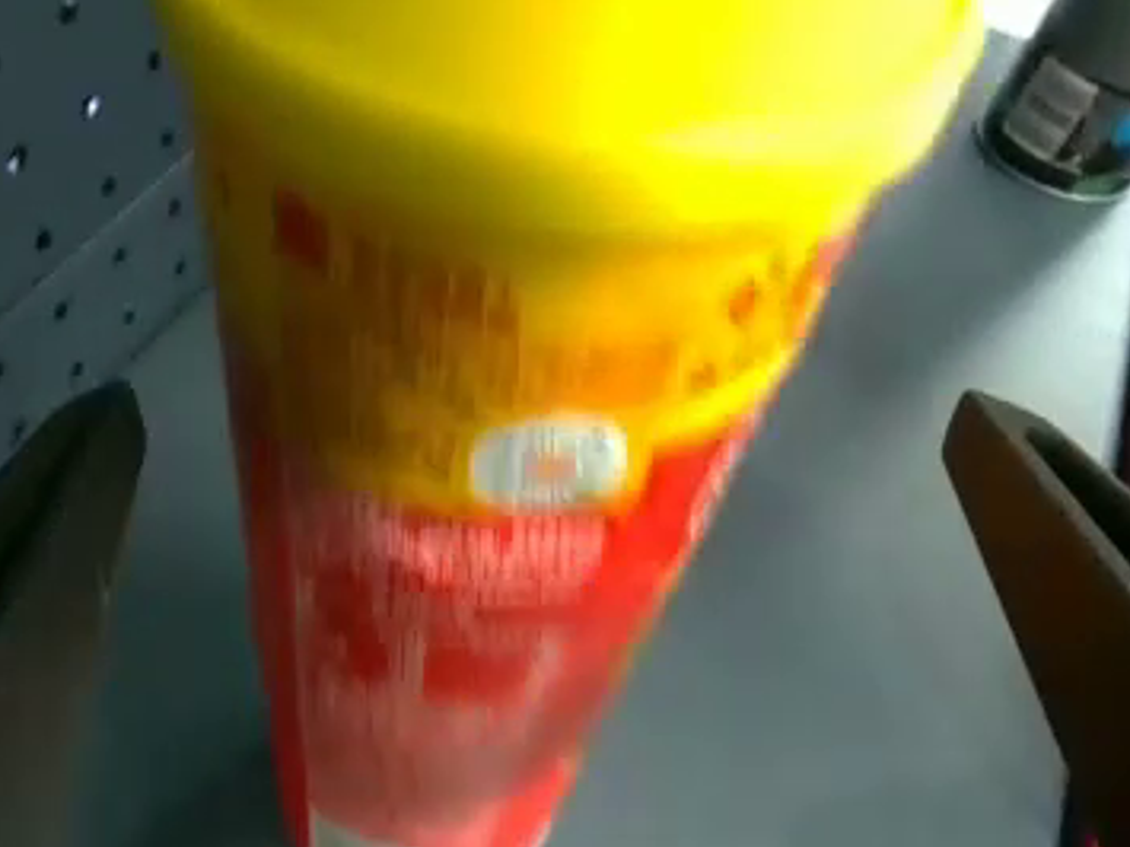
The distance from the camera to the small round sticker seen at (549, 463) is 100 mm.
